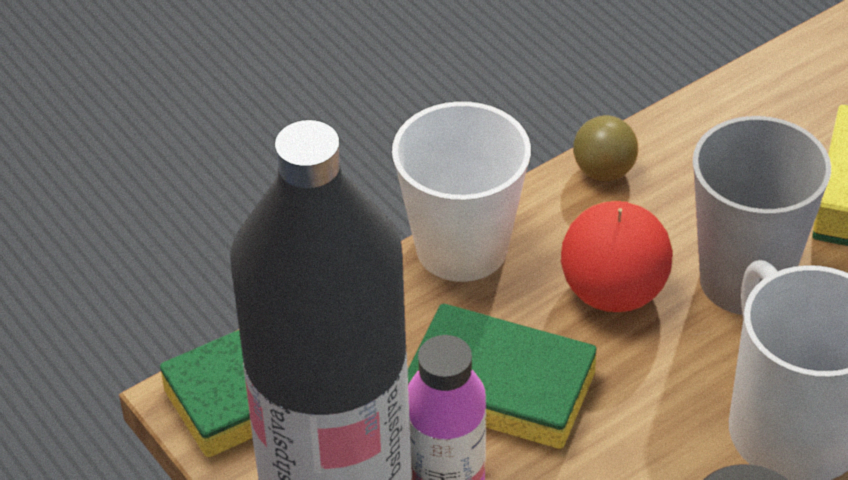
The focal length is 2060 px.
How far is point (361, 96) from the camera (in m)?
2.53
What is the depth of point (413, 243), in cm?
137.2
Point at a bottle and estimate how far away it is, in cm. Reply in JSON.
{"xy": [322, 322], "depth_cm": 102.5}
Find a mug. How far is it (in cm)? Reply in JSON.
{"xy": [781, 395], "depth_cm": 118.1}
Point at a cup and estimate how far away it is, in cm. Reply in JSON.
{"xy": [461, 166], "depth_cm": 136.0}
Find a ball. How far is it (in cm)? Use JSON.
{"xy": [605, 148], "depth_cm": 137.6}
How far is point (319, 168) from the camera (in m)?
0.99
